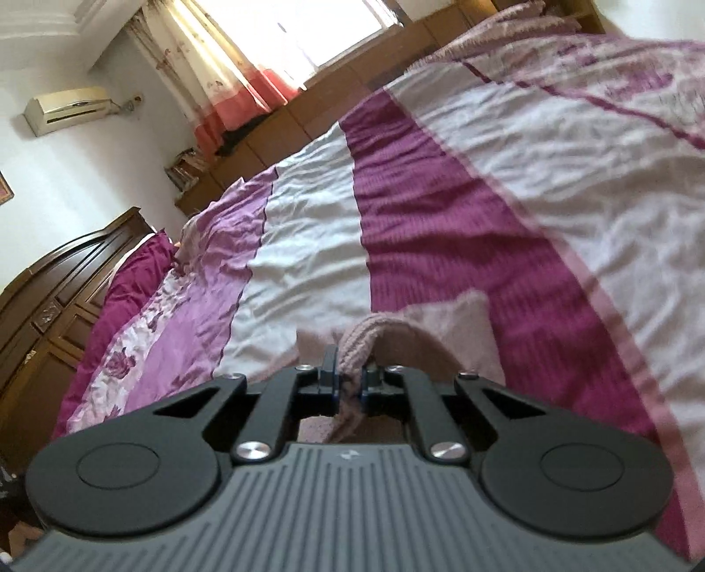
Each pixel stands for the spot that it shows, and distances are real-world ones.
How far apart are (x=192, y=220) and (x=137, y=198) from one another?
121.0 centimetres

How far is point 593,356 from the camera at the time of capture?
0.157 metres

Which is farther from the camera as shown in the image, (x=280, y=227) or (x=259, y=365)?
(x=280, y=227)

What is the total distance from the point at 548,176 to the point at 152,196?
2.667 m

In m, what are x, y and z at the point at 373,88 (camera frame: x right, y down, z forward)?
(0.149, -1.291, 2.021)

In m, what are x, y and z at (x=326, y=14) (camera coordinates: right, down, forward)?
(-0.216, -2.201, 2.135)

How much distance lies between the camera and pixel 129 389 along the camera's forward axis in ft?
2.359

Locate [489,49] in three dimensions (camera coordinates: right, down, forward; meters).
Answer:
(0.367, -0.603, 0.670)

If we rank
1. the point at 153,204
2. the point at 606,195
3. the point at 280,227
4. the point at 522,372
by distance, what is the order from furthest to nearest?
the point at 153,204, the point at 280,227, the point at 606,195, the point at 522,372

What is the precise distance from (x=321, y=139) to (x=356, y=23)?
2.053 metres

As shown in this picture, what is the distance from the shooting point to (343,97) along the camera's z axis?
6.755ft

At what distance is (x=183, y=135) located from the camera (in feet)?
7.974

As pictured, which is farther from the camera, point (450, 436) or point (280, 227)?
point (280, 227)

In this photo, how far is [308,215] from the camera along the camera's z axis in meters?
0.702

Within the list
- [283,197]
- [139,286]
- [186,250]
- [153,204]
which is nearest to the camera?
[283,197]

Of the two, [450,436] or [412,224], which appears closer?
[450,436]

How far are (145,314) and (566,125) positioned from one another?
132.7 cm

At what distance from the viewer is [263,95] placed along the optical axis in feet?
7.192

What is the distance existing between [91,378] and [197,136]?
218.7cm

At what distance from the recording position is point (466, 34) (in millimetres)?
782

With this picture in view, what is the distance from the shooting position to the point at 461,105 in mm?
604

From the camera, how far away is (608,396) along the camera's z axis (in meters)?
0.135

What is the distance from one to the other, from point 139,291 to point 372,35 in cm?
251.7
